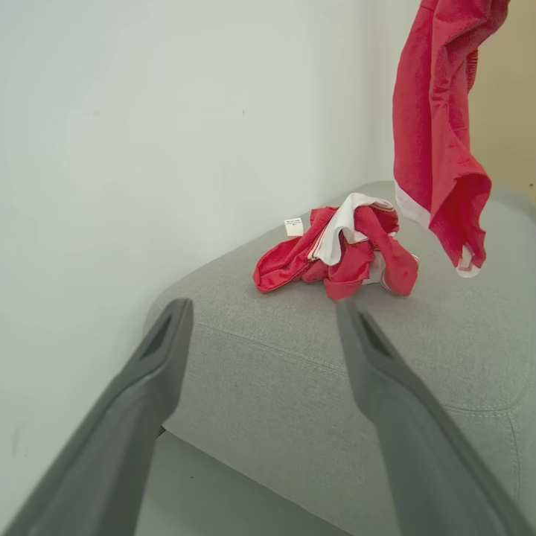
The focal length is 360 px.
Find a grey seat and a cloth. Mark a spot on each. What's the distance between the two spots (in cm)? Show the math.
Grey seat: pixel (267, 414), depth ≈ 42.3 cm
Cloth: pixel (373, 261), depth ≈ 44.5 cm
Difference across the image ≈ 22.1 cm
Depth difference = 44.5 - 42.3 = 2.2 cm
Distance = √(difference across the image² + depth difference²) = √(22.1² + 2.2²) = 22.2 cm
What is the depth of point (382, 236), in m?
0.43
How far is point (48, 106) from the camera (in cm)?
42.6
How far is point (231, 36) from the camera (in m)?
0.65
